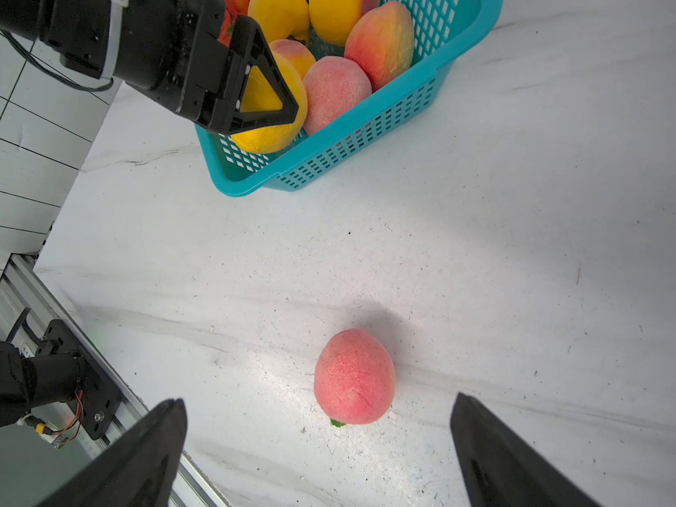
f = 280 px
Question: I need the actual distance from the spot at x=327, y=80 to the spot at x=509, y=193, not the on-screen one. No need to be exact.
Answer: 20 centimeters

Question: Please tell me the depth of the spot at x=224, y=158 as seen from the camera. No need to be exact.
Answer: Around 27 centimeters.

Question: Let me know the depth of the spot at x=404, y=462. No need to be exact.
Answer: Approximately 27 centimeters.

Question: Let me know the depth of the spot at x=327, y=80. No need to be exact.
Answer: Approximately 27 centimeters.

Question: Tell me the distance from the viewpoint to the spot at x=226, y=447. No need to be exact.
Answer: Roughly 32 centimeters.

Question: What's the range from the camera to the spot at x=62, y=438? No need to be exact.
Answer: Its depth is about 38 centimeters.

